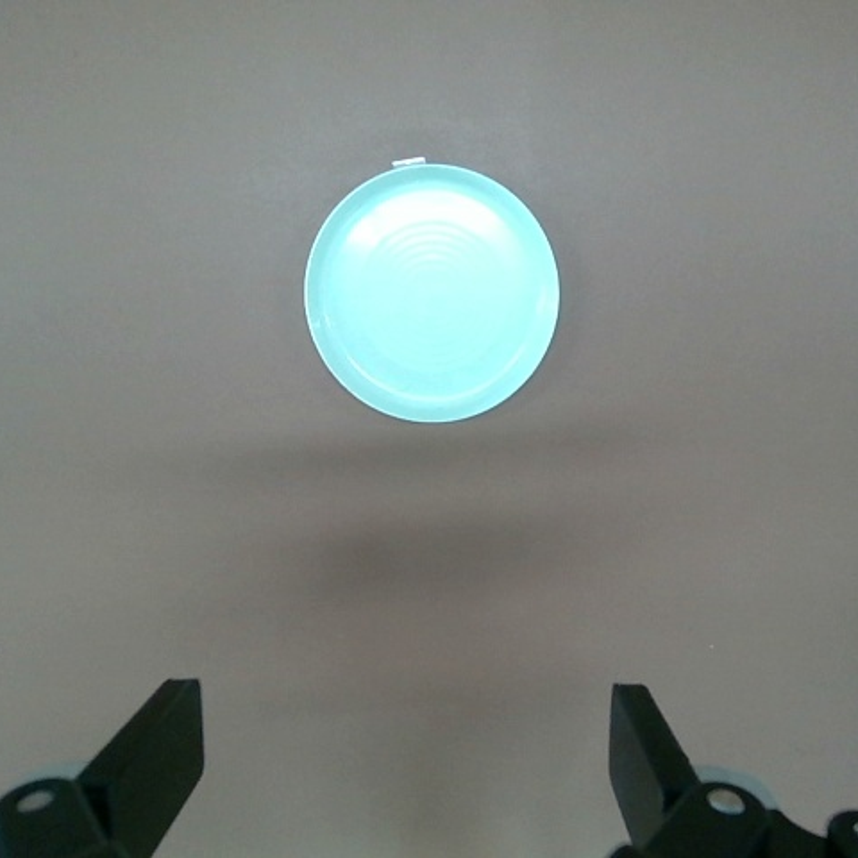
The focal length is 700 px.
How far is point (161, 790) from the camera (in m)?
0.13
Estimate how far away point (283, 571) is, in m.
0.56
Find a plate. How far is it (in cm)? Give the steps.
Position in the image: (433, 272)
Edge pixels: (431, 165), (431, 420)
Apparent size = 420 - 165 = 255 px
True size ~ 18.5 cm
Distance from the camera = focal length * true size / apparent size = 700 * 18.5 / 255 = 50.8 cm
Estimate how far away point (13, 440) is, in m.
0.53
